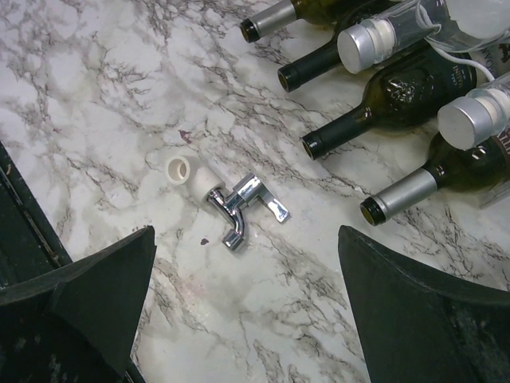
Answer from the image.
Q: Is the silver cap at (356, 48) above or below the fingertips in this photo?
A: above
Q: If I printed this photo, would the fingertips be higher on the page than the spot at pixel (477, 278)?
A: yes
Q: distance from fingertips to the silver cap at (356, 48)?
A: around 6.6 inches
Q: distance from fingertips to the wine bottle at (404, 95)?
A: around 10.0 inches
